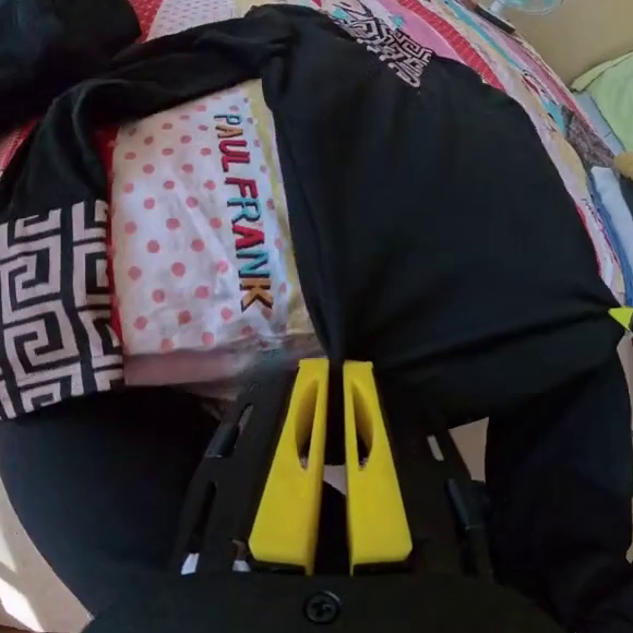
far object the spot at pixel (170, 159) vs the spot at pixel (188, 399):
The spot at pixel (188, 399).
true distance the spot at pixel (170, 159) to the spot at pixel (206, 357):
15.4 centimetres.
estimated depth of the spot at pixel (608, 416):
29.6 centimetres.
